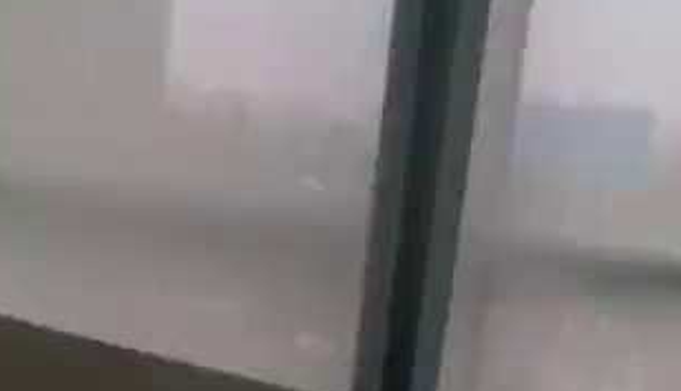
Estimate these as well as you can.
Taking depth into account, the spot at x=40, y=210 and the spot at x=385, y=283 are 49.3 cm apart.
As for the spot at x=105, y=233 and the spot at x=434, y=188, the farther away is the spot at x=105, y=233.
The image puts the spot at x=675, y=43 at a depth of 75.1 cm.
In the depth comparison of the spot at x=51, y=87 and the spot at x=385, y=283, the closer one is the spot at x=385, y=283.
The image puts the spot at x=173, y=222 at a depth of 92.8 cm.
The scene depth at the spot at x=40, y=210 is 99.7 cm.
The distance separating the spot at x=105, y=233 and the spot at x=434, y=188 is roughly 44.3 cm.
